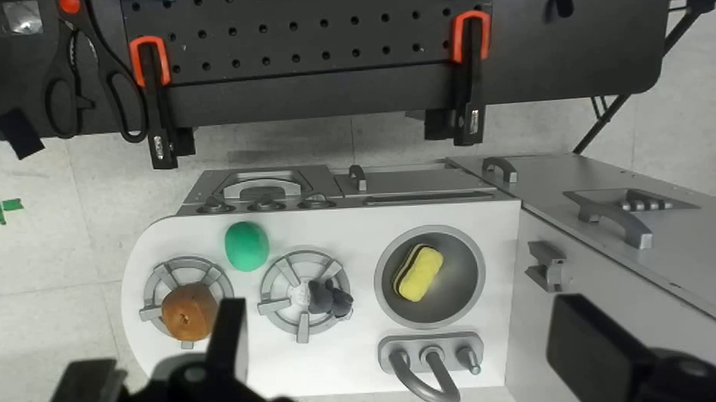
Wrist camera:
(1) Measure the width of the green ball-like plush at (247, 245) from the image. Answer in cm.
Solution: 6.1 centimeters
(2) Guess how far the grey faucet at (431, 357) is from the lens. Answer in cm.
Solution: 83.8 centimeters
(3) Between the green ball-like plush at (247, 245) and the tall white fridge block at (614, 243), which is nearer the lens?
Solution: The tall white fridge block
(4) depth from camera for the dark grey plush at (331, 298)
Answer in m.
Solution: 0.820 meters
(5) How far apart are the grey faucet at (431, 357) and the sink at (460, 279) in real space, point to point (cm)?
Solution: 12.6 centimeters
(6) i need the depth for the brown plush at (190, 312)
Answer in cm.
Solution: 77.9 centimeters
